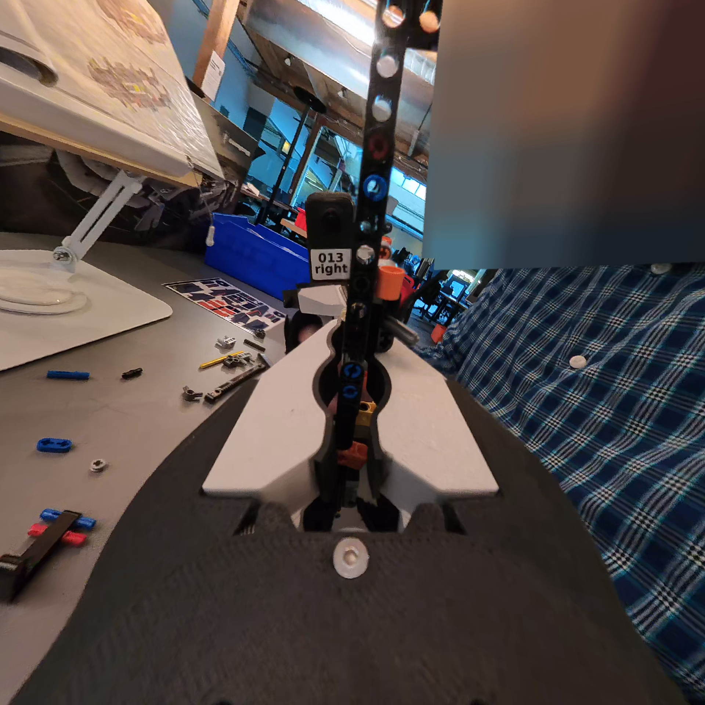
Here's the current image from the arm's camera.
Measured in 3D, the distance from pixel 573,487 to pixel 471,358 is 7 inches.
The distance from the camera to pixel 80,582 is 6 inches.
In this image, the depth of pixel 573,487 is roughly 7 inches.
